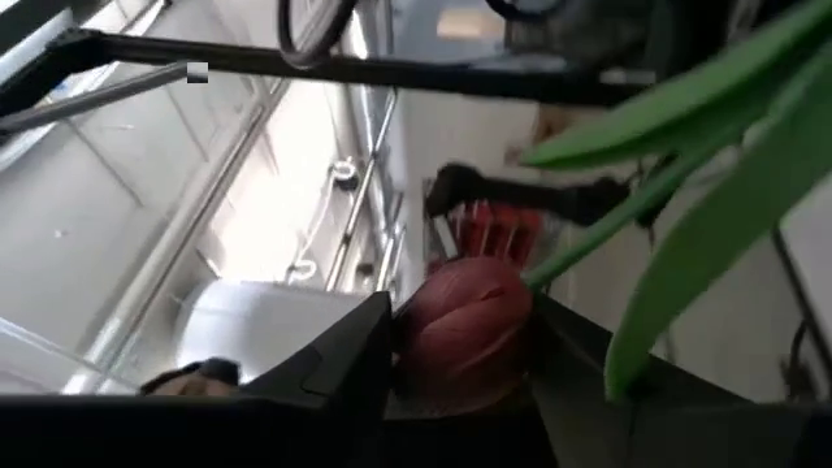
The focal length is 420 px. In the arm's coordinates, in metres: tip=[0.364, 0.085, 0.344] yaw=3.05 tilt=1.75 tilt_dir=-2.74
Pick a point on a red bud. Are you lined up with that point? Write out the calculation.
Red bud: at (462, 326)
Spot straight below the gripper: right of the picture
Offset right in the picture ≈ -0.013 m
Offset up in the picture ≈ -0.012 m
Picture right, in the arm's axes = (cos(yaw), sin(yaw)) = (cos(3.05), sin(3.05)) = (-0.996, 0.091)
Picture up, in the arm's axes = (-sin(yaw), cos(yaw)) = (-0.091, -0.996)
Move = offset right · picture right + offset up · picture up = -0.013 · (-0.996, 0.091) + (-0.012) · (-0.091, -0.996) = (0.014, 0.011) m
New position = tip + move = (0.364, 0.085) + (0.014, 0.011) = (0.378, 0.096) m
Distance to move = √(0.014² + 0.011²) = 0.018 m
Lined up (within 0.02 m)? 0.018 < 0.02, so yes
